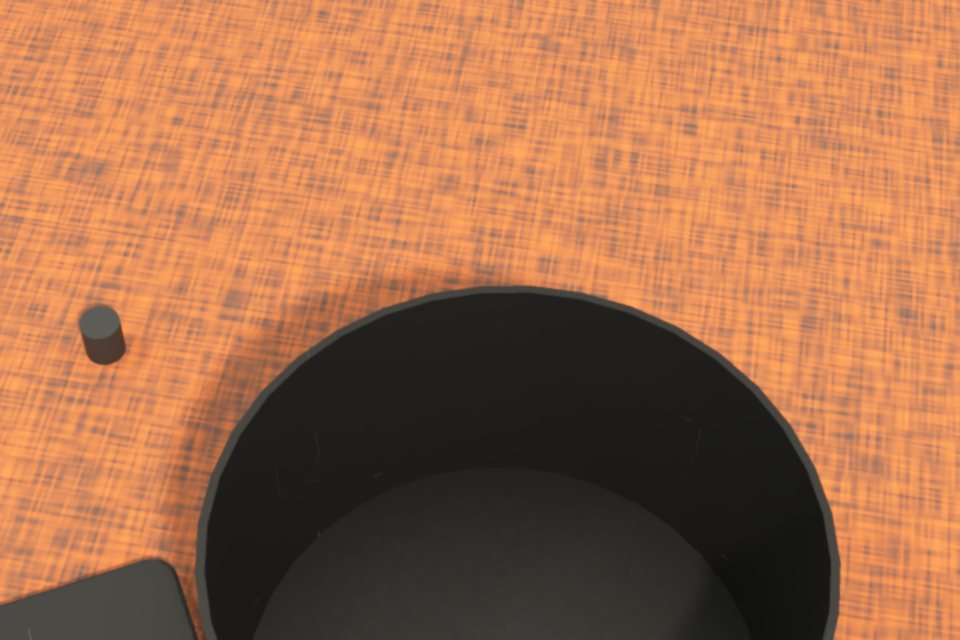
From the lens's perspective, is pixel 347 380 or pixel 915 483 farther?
pixel 915 483

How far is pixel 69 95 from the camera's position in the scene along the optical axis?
0.82 meters

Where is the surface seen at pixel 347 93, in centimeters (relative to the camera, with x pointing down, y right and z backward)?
(-10.3, -6.0, -82.6)

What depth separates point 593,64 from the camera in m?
0.84

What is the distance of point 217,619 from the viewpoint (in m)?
0.58

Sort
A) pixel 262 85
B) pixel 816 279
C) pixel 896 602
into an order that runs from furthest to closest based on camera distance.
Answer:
pixel 262 85
pixel 816 279
pixel 896 602

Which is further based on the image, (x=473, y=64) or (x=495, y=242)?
(x=473, y=64)

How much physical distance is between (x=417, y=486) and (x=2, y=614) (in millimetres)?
161

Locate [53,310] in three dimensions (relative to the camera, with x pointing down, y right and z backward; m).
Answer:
(-0.004, -0.176, -0.751)

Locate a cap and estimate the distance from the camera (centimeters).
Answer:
(102, 335), 72.1 centimeters

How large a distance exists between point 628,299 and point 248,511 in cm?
21.7

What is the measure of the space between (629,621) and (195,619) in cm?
16.1

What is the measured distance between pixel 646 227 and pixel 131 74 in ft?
0.81

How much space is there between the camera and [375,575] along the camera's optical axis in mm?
679

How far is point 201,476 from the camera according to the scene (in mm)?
707

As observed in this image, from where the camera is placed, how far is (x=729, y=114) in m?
0.82

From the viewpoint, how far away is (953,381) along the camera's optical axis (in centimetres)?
74.3

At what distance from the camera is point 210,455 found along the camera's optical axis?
0.71m
